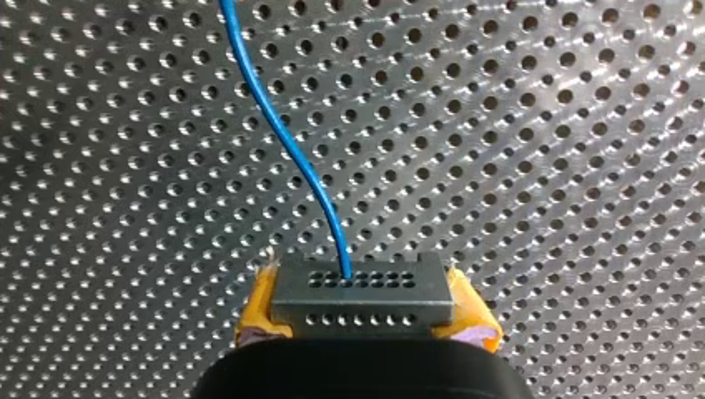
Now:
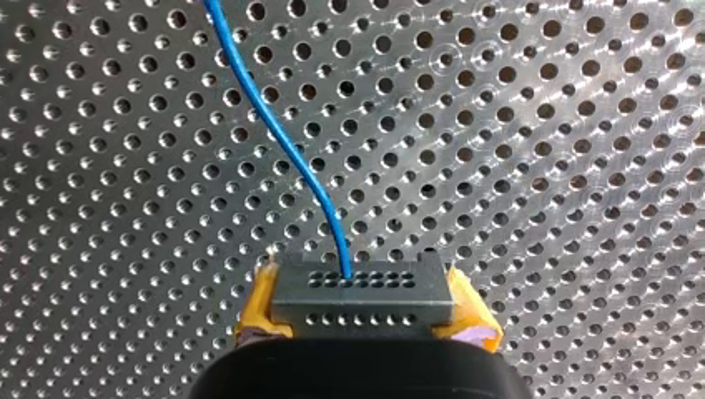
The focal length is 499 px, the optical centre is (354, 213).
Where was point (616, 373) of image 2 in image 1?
out of view
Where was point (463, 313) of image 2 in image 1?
on the gripper
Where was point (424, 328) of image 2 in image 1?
on the gripper
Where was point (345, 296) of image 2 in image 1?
on the gripper
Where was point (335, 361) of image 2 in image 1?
on the gripper
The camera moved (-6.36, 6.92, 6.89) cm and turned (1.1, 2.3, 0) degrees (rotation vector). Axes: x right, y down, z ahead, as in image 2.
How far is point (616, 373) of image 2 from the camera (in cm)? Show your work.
Same point in image 1: out of view, so can't triangulate
Depth ~ 32.7 cm
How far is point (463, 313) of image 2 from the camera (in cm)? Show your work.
Same point in image 1: it moves with the camera, so can't triangulate
Depth ~ 11.7 cm
